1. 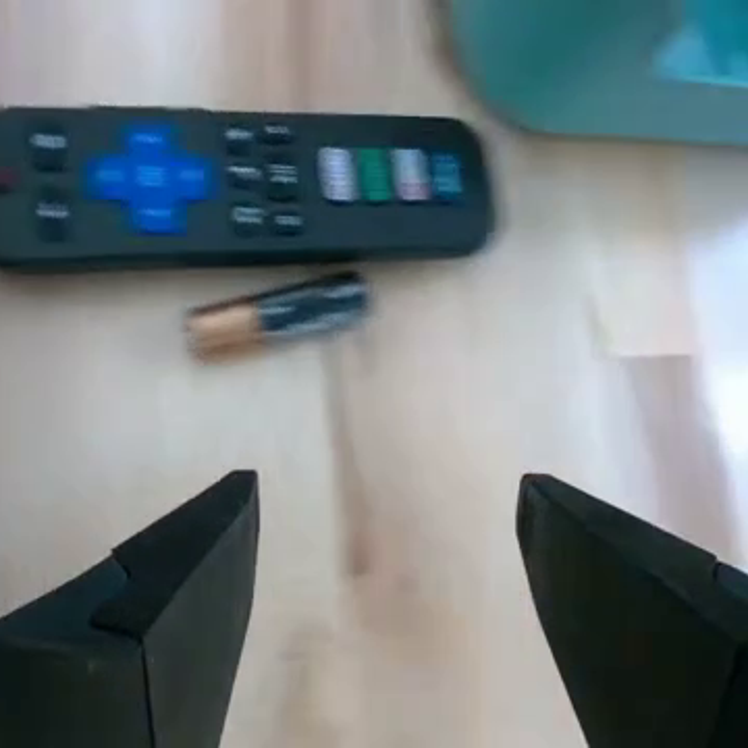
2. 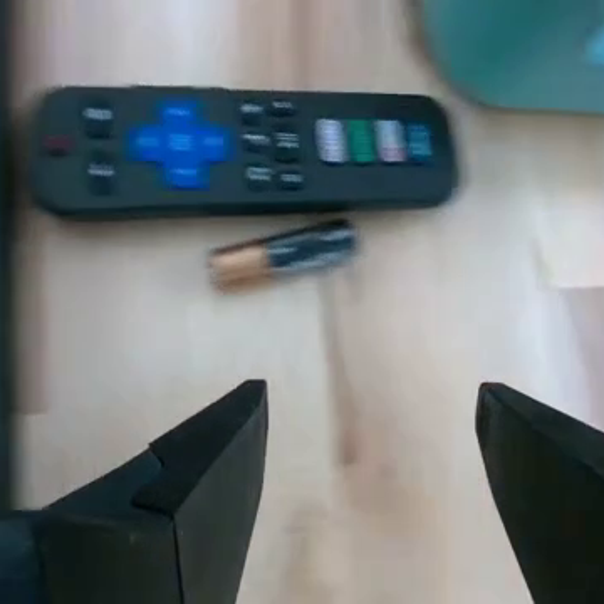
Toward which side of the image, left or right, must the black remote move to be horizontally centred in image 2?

right

